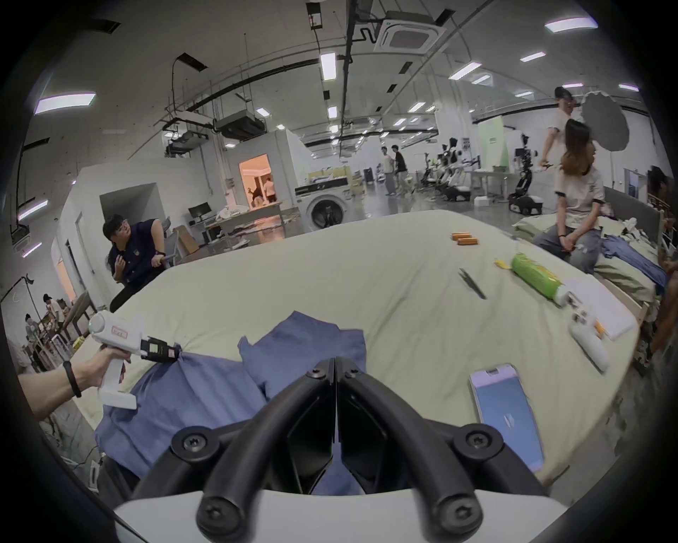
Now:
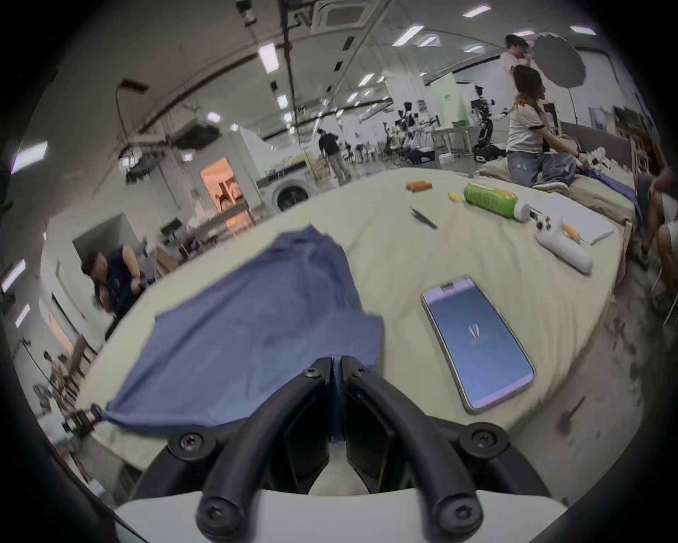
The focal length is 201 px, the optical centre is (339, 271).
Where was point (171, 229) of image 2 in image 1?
[199, 212]
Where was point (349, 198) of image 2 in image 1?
[391, 235]
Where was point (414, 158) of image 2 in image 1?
[450, 195]
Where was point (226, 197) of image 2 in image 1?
[259, 194]
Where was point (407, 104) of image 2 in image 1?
[452, 140]
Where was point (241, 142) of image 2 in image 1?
[285, 143]
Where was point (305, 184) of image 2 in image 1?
[343, 202]
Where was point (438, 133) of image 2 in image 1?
[477, 174]
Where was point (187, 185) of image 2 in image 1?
[224, 173]
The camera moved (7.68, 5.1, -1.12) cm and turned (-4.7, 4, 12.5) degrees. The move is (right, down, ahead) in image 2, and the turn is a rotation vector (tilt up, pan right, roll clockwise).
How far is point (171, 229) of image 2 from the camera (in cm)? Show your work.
In image 1: (199, 212)
Lens distortion: too large to triangulate
Estimated depth ≈ 459.0 cm
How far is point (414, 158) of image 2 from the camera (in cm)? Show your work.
In image 1: (450, 195)
Lens distortion: too large to triangulate
Estimated depth ≈ 399.7 cm
